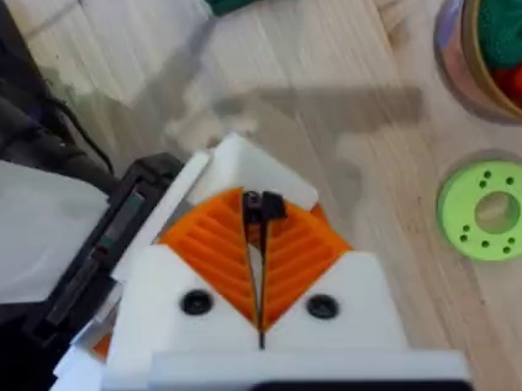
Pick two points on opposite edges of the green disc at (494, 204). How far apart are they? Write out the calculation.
Actual size ≈ 8.5 cm
Edges: (494, 160), (494, 259)
Size in the image = 259 - 160 = 99 px
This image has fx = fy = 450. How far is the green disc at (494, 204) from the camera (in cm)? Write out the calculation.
Distance = focal length * actual size / size in the image = 450 * 8.5 / 99 = 38.6 cm
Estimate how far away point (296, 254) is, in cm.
16.5
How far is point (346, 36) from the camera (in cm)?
37.9
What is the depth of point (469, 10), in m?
0.286
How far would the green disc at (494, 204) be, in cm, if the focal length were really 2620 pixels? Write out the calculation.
Distance = focal length * actual size / size in the image = 2620 * 8.5 / 99 = 224.9 cm
